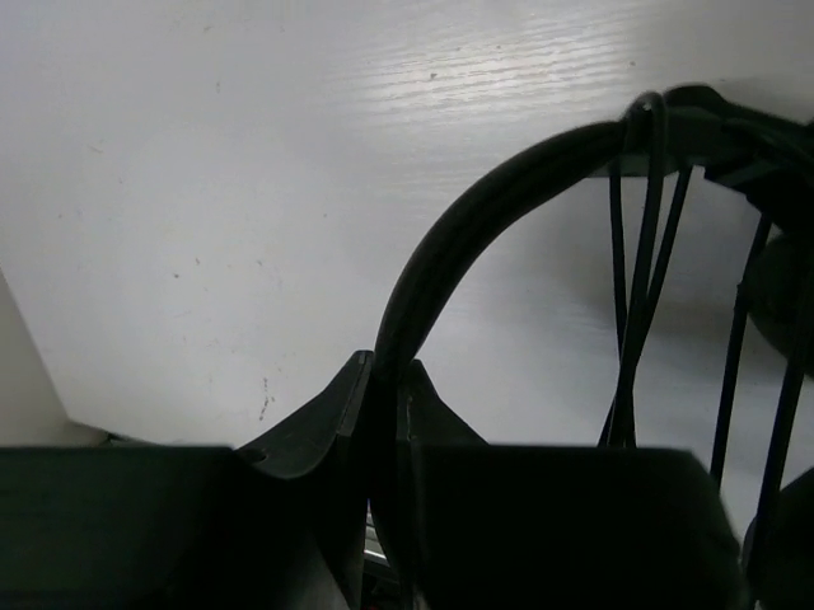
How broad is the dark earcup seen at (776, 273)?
0.017 m.
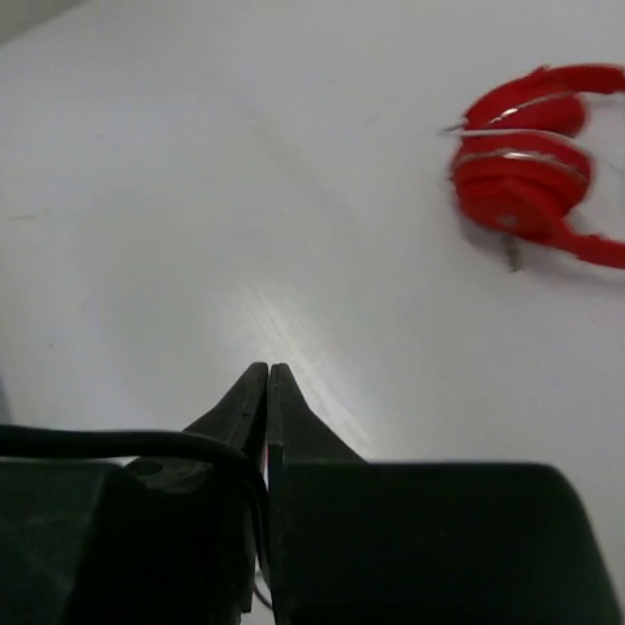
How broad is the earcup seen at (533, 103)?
0.065 m.
